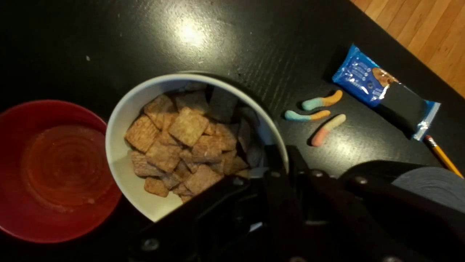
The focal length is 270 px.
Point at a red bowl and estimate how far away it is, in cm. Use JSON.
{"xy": [62, 171], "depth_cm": 27.1}
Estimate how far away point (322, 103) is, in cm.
31.8
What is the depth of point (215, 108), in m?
0.178
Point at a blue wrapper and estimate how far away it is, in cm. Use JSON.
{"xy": [370, 80], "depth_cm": 32.3}
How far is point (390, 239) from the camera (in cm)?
7.7
